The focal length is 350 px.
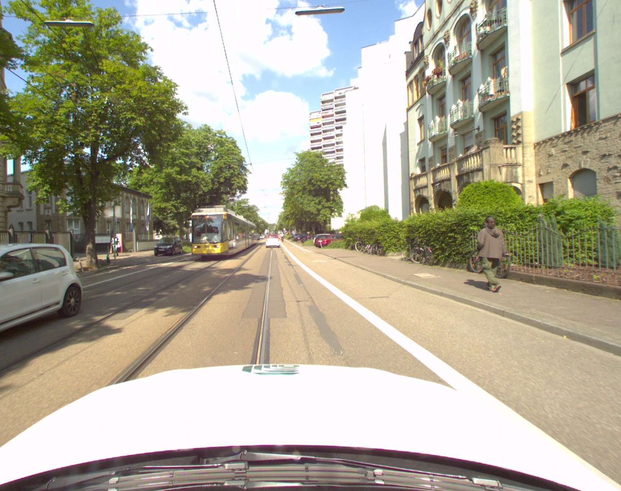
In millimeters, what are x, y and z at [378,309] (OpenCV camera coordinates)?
(1291, 1230, 7222)

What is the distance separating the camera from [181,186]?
34.8 metres

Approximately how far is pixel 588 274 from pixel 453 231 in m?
4.30

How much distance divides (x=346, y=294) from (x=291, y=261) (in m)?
11.0

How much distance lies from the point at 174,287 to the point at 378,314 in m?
6.51

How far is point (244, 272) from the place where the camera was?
1414 centimetres

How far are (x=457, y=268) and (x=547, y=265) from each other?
400 centimetres

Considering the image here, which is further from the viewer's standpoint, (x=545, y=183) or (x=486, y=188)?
(x=545, y=183)

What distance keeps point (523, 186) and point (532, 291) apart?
37.6ft

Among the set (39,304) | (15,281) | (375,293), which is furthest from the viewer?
(375,293)

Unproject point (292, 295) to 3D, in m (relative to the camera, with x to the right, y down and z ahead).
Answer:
(-0.51, 1.21, 8.77)

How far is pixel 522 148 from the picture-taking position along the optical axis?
17.8 meters

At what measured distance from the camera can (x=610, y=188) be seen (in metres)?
14.3

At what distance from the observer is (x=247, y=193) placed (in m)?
50.9

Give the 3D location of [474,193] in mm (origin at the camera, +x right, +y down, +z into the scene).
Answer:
(5989, -1942, 13942)

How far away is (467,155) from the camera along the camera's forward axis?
19.3m

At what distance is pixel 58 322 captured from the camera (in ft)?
19.7

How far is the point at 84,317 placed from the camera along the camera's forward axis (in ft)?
21.3

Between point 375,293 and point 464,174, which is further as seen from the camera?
point 464,174

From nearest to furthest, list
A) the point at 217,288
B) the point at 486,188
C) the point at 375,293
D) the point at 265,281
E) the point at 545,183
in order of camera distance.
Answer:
the point at 375,293, the point at 217,288, the point at 265,281, the point at 486,188, the point at 545,183

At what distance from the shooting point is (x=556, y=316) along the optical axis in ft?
20.6

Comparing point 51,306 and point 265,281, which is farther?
point 265,281

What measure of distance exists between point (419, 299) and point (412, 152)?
1034 inches
